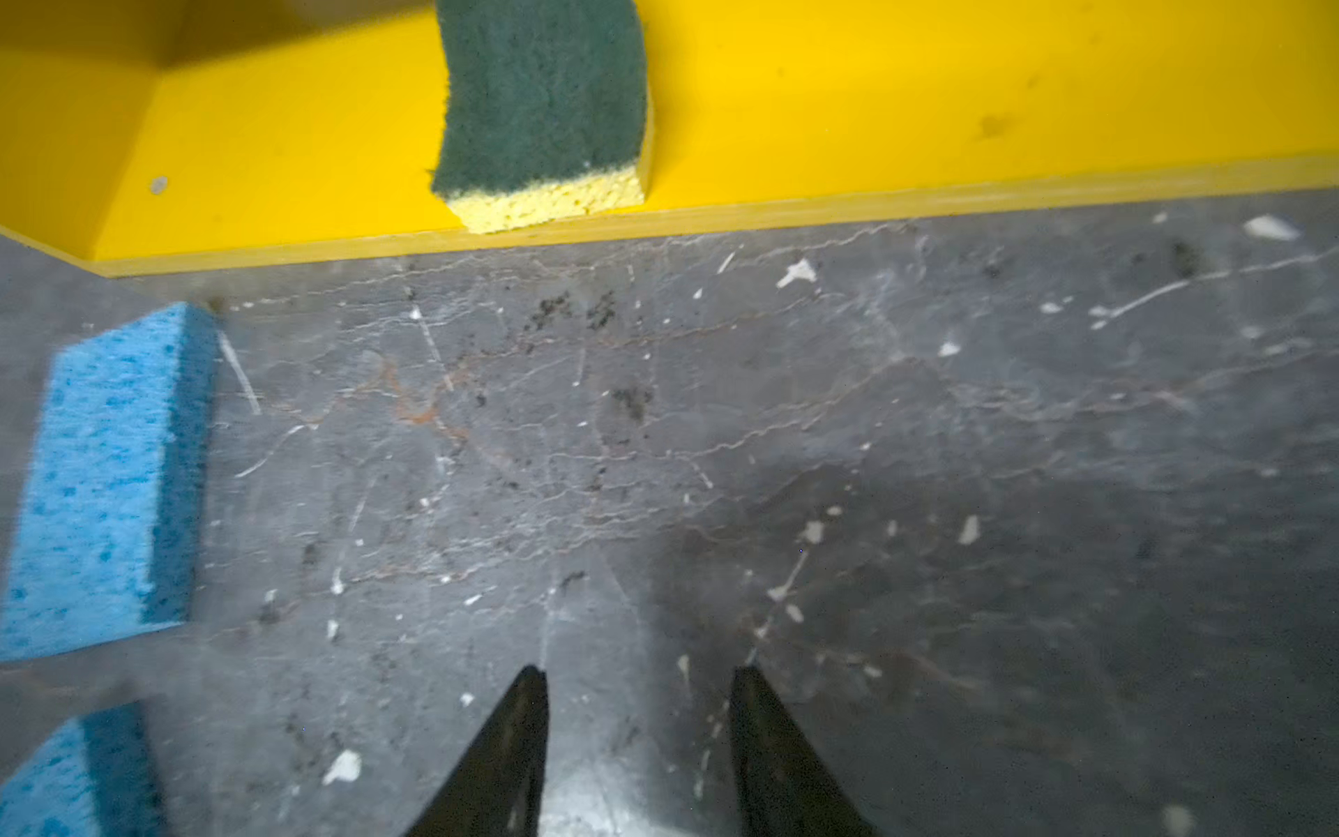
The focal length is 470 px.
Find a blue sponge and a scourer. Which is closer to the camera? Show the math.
Blue sponge: pixel (109, 513), depth ≈ 17.9 cm
Scourer: pixel (546, 144), depth ≈ 14.0 cm
Compare the depths: 14.0 < 17.9
Closer to the camera: scourer
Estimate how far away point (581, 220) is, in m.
0.16
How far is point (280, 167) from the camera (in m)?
0.20
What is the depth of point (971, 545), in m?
0.12
